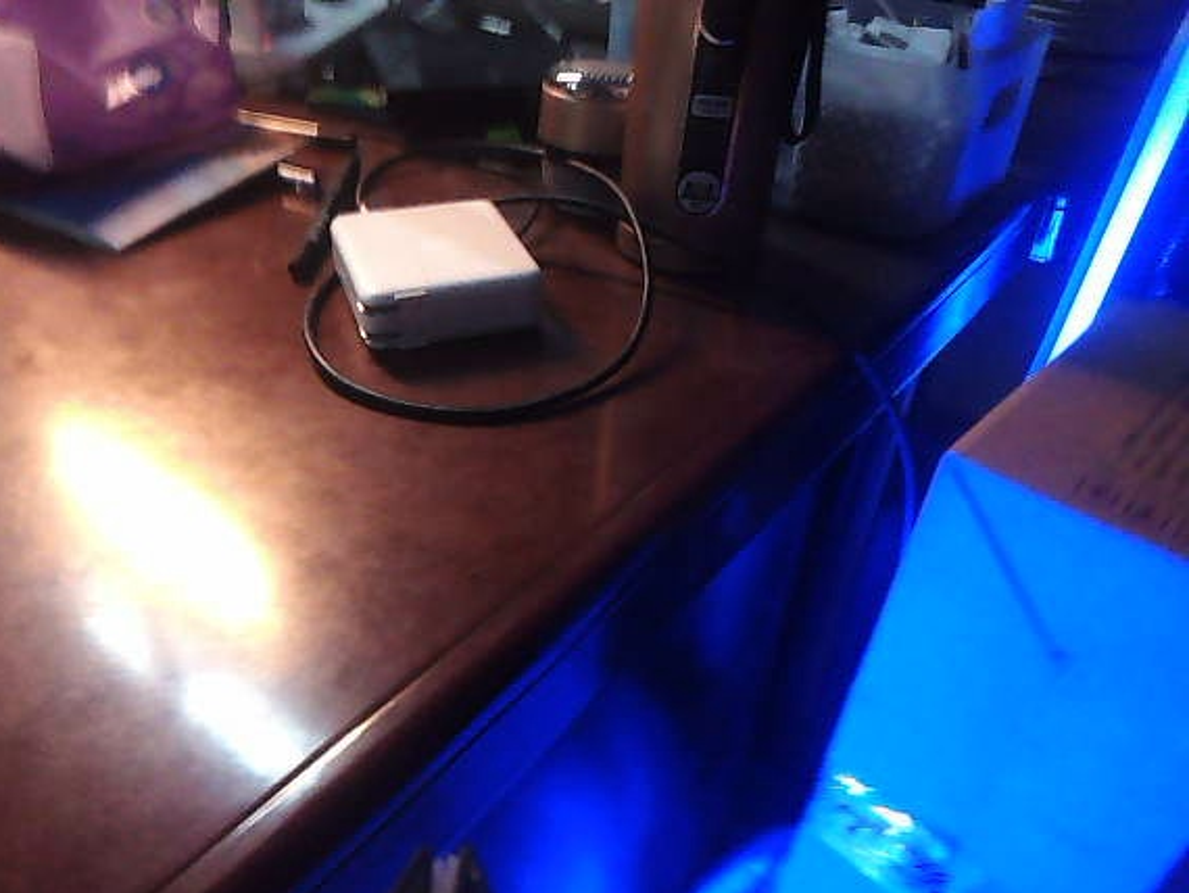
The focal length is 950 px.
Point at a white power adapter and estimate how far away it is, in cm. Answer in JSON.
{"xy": [430, 272], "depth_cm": 40.0}
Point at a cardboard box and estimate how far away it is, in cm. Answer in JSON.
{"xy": [996, 818], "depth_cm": 35.2}
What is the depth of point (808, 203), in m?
0.523
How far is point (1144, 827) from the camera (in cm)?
31.0
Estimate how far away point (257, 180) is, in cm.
54.7
